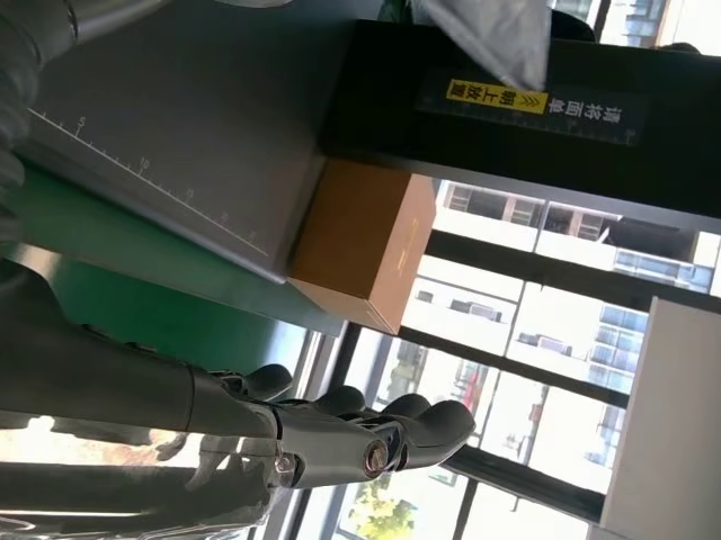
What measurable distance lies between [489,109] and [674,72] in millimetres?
152

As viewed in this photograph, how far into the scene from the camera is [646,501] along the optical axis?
7.952ft

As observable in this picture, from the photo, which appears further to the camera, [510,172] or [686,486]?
[686,486]

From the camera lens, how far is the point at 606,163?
0.413m

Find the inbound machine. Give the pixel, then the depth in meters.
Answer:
(207, 125), 0.326 meters

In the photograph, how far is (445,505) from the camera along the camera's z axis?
9.634 feet

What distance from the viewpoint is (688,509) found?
236.7 cm

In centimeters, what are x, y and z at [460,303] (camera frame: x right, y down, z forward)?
(68.6, 23.0, 337.2)

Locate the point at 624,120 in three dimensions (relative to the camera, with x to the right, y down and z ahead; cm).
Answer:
(22.4, -12.7, 41.7)

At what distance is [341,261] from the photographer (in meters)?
0.525

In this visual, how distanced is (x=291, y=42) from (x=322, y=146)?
0.398ft

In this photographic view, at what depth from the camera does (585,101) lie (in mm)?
429

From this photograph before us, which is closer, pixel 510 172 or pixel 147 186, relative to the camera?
pixel 147 186

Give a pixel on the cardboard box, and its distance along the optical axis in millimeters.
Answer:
(366,242), 528 millimeters

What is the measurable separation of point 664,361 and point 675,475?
0.564m

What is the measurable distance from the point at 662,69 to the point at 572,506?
2958 mm

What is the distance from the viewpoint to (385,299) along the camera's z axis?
59.3cm

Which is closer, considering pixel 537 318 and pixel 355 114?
pixel 355 114

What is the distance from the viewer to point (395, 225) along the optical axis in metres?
0.536
